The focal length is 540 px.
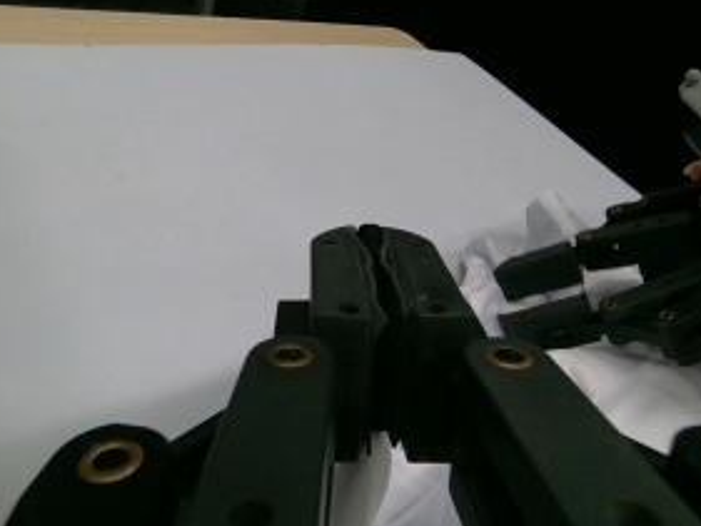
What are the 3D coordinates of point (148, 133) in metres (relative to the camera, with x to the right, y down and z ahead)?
(-0.121, -0.078, 0.319)

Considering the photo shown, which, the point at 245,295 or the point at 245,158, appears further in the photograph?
the point at 245,158

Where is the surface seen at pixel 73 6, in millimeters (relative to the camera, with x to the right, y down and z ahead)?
(-876, -813, 1672)

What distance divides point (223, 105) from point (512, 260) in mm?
219

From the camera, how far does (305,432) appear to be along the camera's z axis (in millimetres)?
59

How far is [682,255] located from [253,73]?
31.2 cm

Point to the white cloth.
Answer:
(652, 392)

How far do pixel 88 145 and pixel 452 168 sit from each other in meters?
0.252

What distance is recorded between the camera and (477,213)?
1.242ft

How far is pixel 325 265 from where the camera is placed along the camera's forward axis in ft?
0.326

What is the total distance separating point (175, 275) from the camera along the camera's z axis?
25.1 cm

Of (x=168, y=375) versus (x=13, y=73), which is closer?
(x=168, y=375)

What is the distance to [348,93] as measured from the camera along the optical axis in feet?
1.447

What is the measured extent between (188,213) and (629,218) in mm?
224

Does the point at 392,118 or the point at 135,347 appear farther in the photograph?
the point at 392,118

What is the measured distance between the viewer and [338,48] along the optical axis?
0.497m

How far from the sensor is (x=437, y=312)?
0.279 ft

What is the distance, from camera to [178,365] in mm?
219
